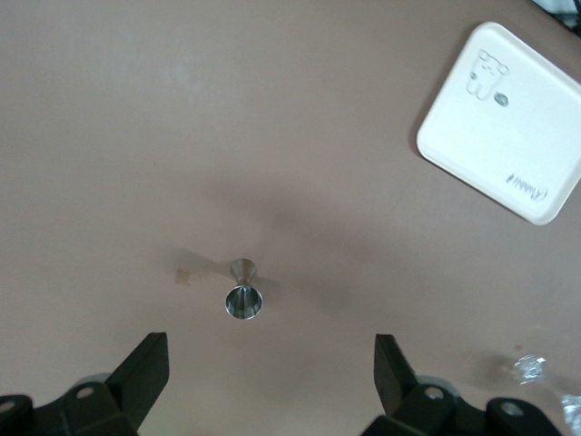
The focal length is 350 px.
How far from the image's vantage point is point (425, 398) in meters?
0.102

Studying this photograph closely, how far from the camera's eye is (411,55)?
52.4cm

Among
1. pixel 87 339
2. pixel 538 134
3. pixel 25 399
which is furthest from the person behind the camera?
pixel 538 134

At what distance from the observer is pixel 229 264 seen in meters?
0.557

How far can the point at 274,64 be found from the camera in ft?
1.630

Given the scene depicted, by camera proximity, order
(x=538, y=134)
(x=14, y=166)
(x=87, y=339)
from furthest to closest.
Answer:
(x=538, y=134) > (x=87, y=339) > (x=14, y=166)

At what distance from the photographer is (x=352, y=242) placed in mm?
580

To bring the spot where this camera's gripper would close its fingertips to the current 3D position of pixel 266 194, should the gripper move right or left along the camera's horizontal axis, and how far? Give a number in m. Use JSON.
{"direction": "left", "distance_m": 0.031}

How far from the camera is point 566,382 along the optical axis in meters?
0.732

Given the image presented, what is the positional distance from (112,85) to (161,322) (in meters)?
0.357

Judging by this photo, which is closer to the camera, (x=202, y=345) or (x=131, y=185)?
(x=131, y=185)

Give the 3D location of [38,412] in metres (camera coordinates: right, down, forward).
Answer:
(-0.075, 0.056, 0.103)

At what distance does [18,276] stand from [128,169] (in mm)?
228

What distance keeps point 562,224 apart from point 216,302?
0.632 m

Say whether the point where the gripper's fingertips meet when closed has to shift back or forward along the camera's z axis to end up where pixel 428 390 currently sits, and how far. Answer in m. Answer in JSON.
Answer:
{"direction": "back", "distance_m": 0.058}

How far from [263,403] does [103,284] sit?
0.342 meters

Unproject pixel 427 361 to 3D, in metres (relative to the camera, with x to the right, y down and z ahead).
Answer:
(0.253, 0.263, 0.661)

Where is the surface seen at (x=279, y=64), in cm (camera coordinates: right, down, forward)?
(-2.0, -22.4, 49.8)

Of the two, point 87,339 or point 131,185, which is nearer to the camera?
point 131,185

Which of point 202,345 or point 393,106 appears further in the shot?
point 202,345

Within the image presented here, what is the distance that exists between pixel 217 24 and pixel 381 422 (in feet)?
1.694

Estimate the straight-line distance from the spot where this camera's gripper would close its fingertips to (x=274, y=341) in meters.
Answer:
0.460

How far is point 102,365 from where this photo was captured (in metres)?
0.562

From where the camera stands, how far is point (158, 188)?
512 mm

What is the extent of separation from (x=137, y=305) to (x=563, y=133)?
29.85 inches

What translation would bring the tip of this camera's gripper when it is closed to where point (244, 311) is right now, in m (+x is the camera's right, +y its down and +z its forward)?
(-0.053, 0.054, 0.294)

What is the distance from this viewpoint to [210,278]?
557 millimetres
